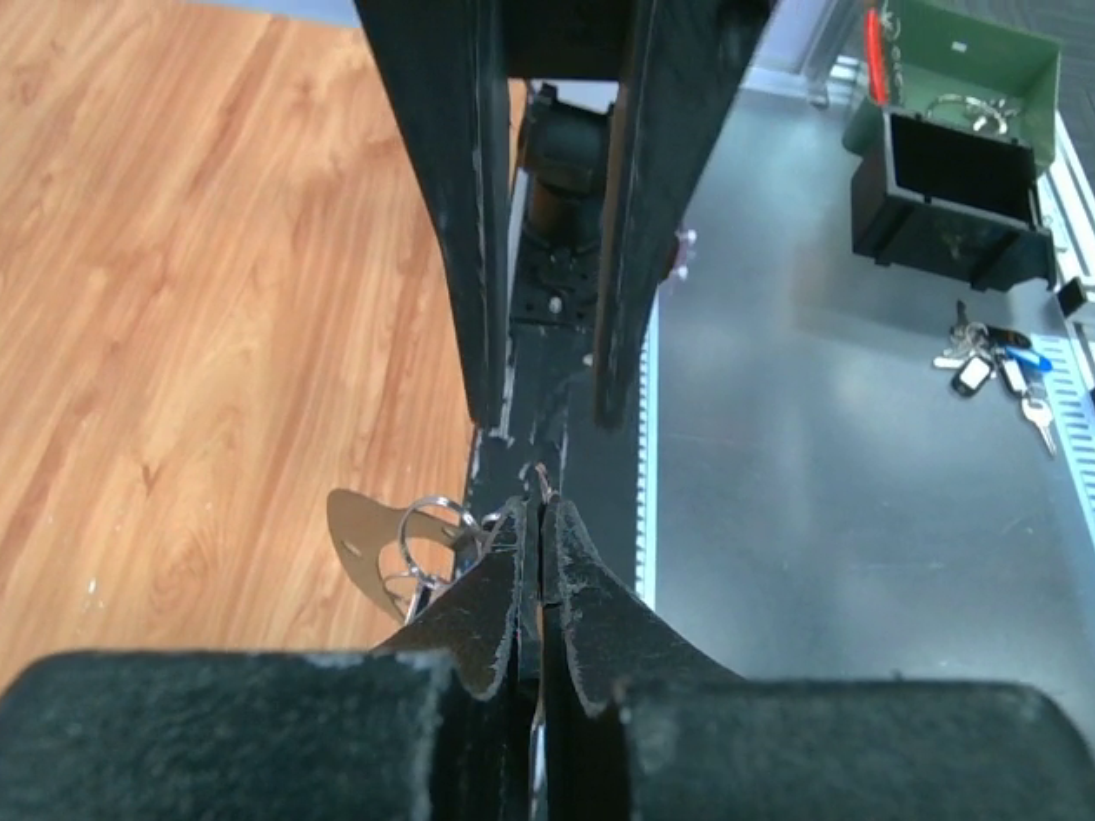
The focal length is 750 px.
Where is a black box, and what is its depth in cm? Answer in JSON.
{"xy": [949, 230], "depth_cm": 62.5}
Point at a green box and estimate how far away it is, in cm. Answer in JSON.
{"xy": [970, 56], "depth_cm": 80.2}
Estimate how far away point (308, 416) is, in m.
0.52
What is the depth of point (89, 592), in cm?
44.3
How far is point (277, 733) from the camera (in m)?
0.03
